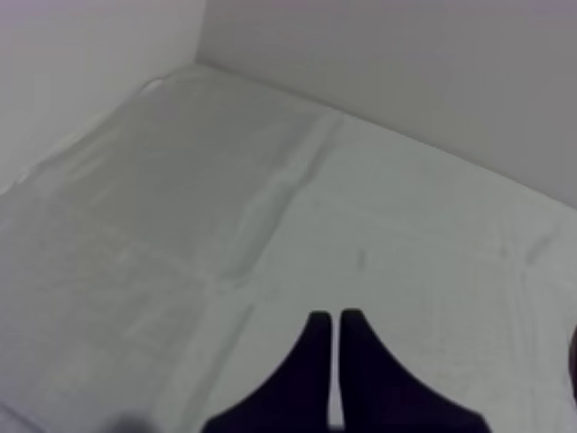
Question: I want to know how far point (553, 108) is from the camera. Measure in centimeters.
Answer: 49.9 centimeters.

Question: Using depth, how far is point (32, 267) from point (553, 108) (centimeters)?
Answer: 61.6 centimeters.

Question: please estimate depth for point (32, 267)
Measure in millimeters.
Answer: 331 millimeters.

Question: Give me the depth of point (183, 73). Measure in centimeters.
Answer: 62.2 centimeters.

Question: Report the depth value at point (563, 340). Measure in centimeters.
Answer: 35.6 centimeters.

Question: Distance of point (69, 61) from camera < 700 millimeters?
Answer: Yes.

